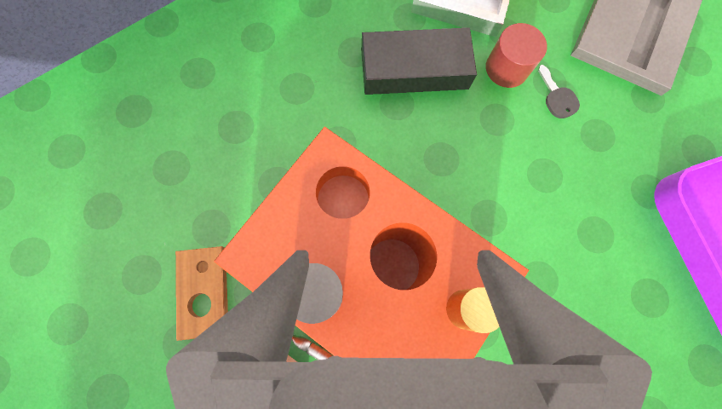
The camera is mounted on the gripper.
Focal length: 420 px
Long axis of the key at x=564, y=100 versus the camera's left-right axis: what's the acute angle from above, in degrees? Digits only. 66
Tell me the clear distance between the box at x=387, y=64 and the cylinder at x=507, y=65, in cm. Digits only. 1.7
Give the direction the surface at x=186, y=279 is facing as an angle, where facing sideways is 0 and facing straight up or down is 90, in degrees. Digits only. 90
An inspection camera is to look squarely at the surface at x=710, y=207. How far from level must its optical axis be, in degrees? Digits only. 90
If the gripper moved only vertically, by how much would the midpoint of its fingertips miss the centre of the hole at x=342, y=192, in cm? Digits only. 5.0
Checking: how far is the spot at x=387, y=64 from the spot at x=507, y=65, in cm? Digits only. 9.1
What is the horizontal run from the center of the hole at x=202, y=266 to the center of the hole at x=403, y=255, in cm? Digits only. 13.3
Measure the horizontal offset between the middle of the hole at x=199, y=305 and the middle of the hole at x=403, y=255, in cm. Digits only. 13.6
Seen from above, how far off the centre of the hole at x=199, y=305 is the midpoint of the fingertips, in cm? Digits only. 12.3
